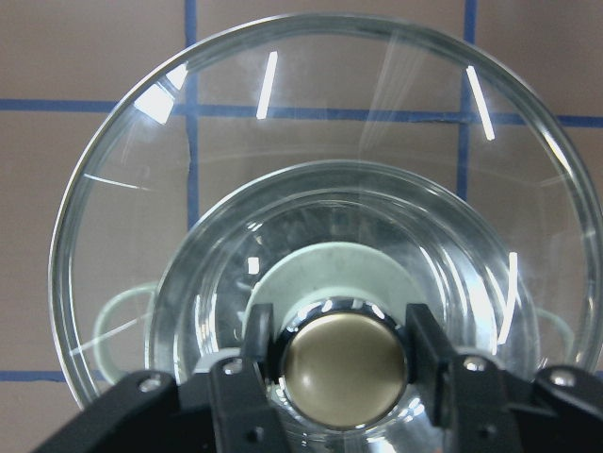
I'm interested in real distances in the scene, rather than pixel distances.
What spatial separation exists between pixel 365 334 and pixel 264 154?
28.5 centimetres

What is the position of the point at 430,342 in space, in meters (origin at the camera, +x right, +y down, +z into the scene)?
(0.035, 0.034, 0.128)

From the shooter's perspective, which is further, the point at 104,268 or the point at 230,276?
the point at 104,268

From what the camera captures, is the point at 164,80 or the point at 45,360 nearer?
the point at 164,80

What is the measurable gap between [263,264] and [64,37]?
30.4 cm

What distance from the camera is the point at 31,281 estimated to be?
0.382m

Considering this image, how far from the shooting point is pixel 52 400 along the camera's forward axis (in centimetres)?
38.9

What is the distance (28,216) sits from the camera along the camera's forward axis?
37.8 centimetres

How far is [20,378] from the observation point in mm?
386

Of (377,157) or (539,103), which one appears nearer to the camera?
(539,103)

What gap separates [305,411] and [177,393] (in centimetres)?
4.6

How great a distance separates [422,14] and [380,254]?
0.998 ft

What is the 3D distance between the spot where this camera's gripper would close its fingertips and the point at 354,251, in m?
0.030

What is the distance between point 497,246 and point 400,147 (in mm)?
201

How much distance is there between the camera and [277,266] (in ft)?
0.531

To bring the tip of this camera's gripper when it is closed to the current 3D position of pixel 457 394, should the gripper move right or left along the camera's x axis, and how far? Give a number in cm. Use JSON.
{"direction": "right", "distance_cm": 2.2}

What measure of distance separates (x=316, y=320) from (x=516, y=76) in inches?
5.81

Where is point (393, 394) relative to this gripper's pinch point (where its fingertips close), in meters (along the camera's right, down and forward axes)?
(0.014, 0.013, -0.024)

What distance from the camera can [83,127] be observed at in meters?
0.375

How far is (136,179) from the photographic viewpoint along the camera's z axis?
366 mm

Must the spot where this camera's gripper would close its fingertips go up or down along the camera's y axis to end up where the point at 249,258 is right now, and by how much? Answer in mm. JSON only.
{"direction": "up", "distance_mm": 24}

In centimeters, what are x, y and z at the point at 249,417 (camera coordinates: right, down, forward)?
(-1.2, 3.7, 8.4)

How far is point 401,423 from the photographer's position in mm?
213

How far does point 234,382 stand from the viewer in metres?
0.104

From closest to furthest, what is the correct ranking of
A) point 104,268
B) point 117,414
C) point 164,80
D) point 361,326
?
point 117,414, point 361,326, point 164,80, point 104,268

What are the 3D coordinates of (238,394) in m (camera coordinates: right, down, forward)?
(-0.016, 0.038, 0.099)

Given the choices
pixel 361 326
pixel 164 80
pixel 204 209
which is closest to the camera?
pixel 361 326
